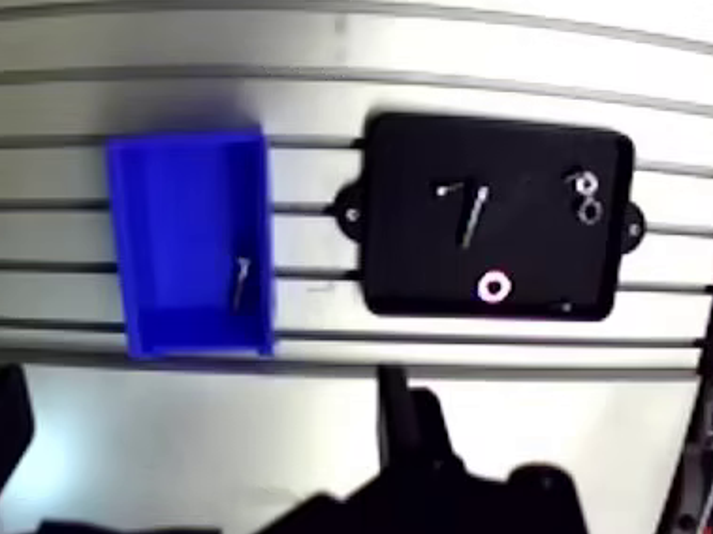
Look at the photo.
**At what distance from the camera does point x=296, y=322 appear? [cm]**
55.8 cm.

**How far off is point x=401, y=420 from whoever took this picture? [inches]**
5.4 in.

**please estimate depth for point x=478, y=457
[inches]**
23.5 in.

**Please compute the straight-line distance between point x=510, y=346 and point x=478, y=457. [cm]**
10.2 cm.

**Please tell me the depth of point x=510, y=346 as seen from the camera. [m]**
0.575 m.

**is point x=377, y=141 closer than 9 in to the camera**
No.

